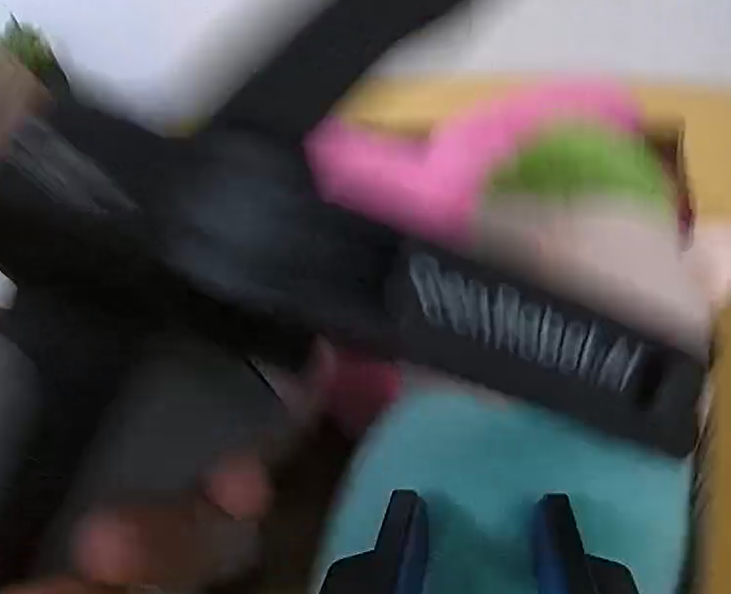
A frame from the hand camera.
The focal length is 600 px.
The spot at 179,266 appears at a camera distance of 3.1 in.
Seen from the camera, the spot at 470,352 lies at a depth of 3.2 in.
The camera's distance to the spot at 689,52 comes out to 27.3 in.
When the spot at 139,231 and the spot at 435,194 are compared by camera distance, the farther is the spot at 435,194.
